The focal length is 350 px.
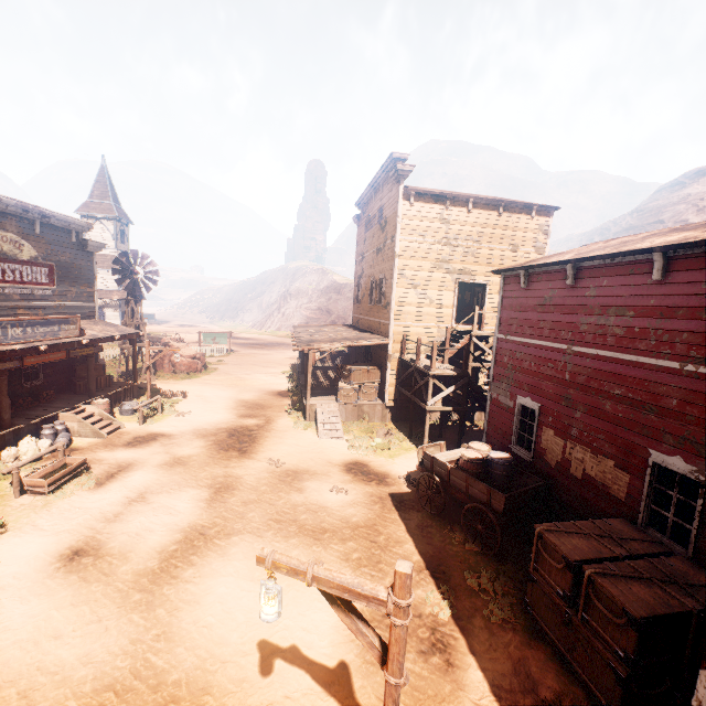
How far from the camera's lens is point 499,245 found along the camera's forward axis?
17.5 metres

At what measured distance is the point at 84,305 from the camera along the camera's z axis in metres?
17.3

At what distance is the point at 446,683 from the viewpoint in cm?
551

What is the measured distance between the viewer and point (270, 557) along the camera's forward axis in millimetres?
3730

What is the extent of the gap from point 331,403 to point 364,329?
6.91 m

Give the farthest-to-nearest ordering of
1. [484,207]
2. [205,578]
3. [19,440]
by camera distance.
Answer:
[484,207], [19,440], [205,578]

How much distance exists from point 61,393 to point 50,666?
1396cm

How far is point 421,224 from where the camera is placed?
54.5ft

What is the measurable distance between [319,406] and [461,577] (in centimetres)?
1018

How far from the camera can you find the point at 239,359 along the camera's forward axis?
111 ft

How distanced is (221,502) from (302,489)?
94.0 inches

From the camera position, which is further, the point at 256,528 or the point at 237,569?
the point at 256,528

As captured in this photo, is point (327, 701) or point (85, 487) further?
point (85, 487)

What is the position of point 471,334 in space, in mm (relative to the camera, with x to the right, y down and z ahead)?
(5312, -815, 15812)

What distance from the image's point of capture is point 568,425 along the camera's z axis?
874 cm

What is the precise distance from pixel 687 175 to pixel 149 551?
10607 centimetres

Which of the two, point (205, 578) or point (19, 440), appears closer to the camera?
point (205, 578)

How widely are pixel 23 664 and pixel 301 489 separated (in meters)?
6.58

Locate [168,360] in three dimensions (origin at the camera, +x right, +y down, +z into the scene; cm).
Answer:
(-1369, 53, 2616)

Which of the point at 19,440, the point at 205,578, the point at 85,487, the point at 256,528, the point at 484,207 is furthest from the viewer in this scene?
the point at 484,207

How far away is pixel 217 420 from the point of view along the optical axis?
16.6 meters

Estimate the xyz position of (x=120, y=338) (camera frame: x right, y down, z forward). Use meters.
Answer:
(-11.17, -0.72, 16.98)

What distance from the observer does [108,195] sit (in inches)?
1463
